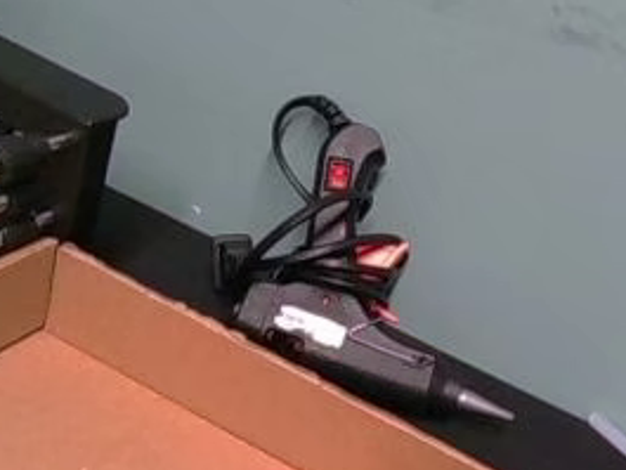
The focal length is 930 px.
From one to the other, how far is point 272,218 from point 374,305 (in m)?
0.09

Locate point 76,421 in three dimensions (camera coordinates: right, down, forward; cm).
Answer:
(-8.1, 6.6, 34.3)

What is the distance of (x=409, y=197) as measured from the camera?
16.76 inches

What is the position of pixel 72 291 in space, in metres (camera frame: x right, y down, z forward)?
(-0.089, 0.022, 0.370)

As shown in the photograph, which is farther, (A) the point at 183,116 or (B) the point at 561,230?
(A) the point at 183,116

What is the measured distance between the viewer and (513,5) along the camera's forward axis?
1.233ft

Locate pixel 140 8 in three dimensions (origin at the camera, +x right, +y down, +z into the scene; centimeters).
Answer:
(-7.9, -10.6, 46.3)

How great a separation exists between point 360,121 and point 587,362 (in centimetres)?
15.1

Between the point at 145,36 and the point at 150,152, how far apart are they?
0.06m

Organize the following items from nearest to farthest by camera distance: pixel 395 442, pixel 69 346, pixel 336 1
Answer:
1. pixel 395 442
2. pixel 69 346
3. pixel 336 1

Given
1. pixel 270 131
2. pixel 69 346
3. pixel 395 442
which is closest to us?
pixel 395 442

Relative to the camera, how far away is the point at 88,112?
0.36m

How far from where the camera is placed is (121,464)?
0.33 meters

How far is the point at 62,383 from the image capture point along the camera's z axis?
35.7 centimetres

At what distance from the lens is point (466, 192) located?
1.350ft

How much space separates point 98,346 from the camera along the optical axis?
14.65 inches

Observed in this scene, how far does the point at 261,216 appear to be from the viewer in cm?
46.8

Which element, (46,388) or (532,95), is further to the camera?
(532,95)

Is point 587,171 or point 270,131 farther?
point 270,131

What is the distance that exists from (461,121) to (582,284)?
0.09 metres

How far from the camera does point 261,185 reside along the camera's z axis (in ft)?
1.51

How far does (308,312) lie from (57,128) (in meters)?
0.12

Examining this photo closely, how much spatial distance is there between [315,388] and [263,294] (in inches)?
2.80
